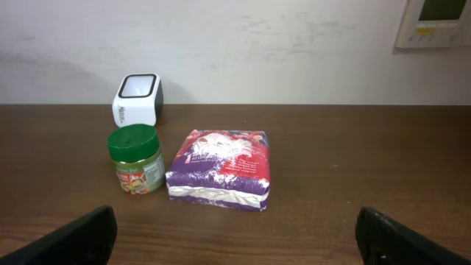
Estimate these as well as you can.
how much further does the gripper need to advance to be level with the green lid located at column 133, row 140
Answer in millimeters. To be level with the green lid located at column 133, row 140, the gripper must still advance 206 millimeters.
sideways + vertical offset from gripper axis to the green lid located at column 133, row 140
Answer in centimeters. To line the gripper up with the green lid located at column 133, row 140 in its own frame, it should move 13.2 centimeters left and 6.9 centimeters down.
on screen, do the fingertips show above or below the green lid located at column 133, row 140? The fingertips appear below the green lid located at column 133, row 140 in the 2D image.
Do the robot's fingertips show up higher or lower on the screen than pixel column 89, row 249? The robot's fingertips are higher in the photo.
